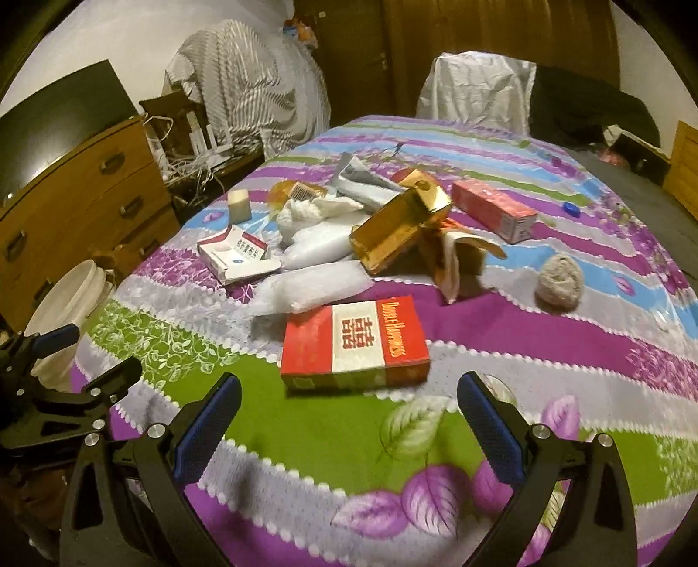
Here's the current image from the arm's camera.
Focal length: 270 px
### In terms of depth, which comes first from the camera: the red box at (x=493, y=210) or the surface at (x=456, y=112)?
the red box at (x=493, y=210)

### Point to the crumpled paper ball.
(x=559, y=282)

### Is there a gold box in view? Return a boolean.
true

